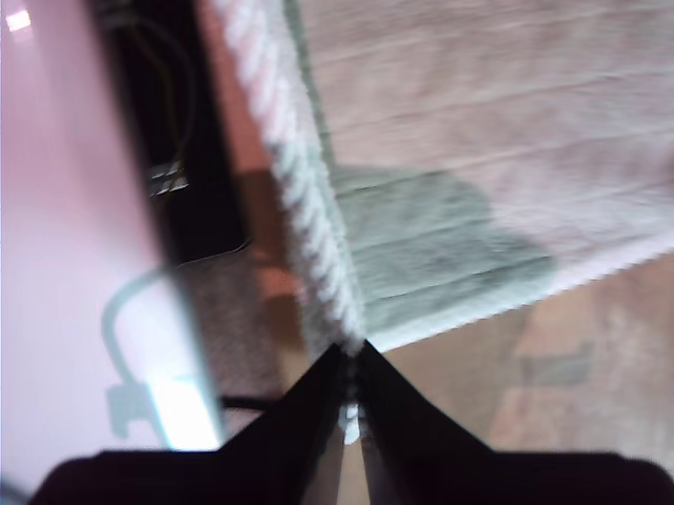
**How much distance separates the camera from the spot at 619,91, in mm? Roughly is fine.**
~177 mm

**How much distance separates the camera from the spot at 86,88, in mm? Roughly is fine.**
~148 mm

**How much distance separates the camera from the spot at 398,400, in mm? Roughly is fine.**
~95 mm

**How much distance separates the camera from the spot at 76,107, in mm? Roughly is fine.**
~149 mm

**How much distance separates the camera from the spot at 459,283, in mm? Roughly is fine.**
~185 mm

